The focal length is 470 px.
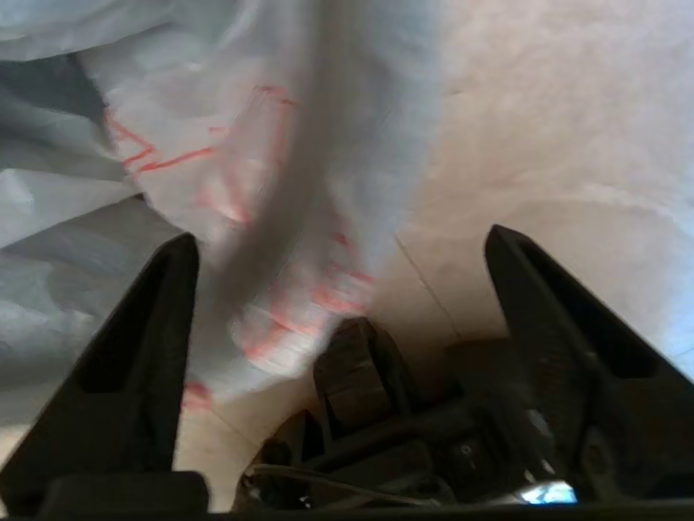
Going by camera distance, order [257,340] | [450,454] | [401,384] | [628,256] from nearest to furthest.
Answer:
[257,340] < [450,454] < [401,384] < [628,256]

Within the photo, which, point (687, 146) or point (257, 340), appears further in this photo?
point (687, 146)

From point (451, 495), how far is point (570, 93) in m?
0.348

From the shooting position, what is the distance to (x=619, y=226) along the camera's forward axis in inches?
20.05

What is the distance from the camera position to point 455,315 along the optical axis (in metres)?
0.543

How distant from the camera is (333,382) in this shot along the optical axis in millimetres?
427

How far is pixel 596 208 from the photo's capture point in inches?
19.47

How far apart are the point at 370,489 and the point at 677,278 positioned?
0.443 metres

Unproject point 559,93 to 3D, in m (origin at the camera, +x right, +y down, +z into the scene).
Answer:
(0.185, -0.146, 0.428)

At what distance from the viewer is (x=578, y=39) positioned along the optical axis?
0.407 m

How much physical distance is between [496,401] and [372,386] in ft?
0.343

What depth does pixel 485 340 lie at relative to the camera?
56.4cm

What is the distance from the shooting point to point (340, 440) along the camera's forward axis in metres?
0.394

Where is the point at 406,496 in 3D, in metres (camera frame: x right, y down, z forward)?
(0.040, 0.162, 0.322)

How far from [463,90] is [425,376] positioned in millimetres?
338

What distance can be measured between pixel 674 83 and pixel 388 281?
31.1cm

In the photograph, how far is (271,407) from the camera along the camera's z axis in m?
0.568

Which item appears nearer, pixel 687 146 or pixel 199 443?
pixel 687 146

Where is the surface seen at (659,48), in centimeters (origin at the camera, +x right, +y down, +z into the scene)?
(26.3, -18.0, 42.1)

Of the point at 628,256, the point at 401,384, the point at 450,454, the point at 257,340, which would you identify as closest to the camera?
the point at 257,340

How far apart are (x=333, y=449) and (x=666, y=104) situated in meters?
0.426

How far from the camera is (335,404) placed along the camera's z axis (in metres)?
0.417

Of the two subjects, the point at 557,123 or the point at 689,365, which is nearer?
the point at 557,123
